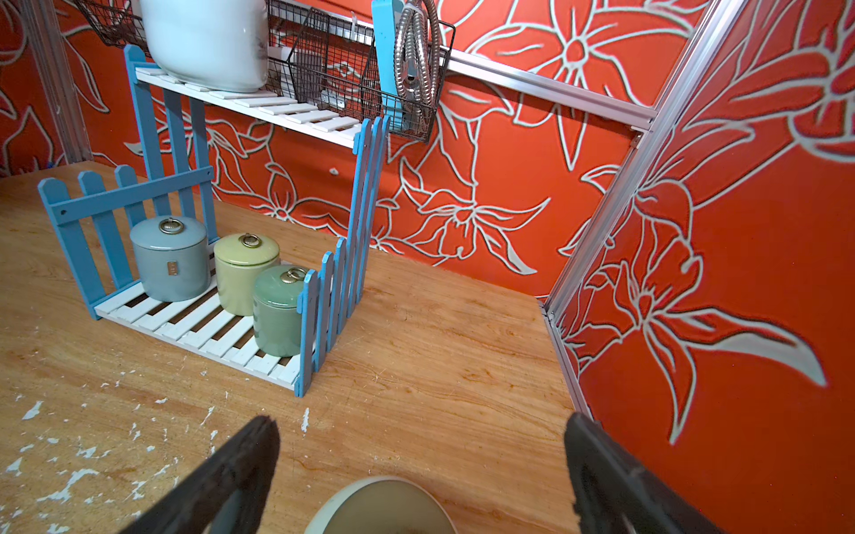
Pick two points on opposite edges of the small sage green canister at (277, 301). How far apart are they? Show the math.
Physical span ≈ 10.9 cm
Endpoints: (273, 355), (281, 265)
Span in the image = √((281 − 273)² + (355 − 265)²) = 90 px
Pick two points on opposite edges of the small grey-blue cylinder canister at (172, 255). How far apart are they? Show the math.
Physical span ≈ 10.8 cm
Endpoints: (164, 216), (182, 300)
Span in the image = √((182 − 164)² + (300 − 216)²) = 86 px
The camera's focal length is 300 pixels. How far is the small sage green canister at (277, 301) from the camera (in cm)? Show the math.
Distance from the camera = focal length × physical span ÷ span in the image = 300 × 10.9 ÷ 90 = 36.3 cm
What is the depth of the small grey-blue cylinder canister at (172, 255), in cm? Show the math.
Distance from the camera = focal length × physical span ÷ span in the image = 300 × 10.8 ÷ 86 = 37.7 cm
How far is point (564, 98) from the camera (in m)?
0.530
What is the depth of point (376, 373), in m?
0.427
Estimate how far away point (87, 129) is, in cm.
71.0
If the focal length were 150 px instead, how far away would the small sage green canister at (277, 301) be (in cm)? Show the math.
Distance from the camera = focal length × physical span ÷ span in the image = 150 × 10.9 ÷ 90 = 18.2 cm
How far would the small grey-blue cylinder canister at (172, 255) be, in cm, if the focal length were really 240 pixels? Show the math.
Distance from the camera = focal length × physical span ÷ span in the image = 240 × 10.8 ÷ 86 = 30.1 cm
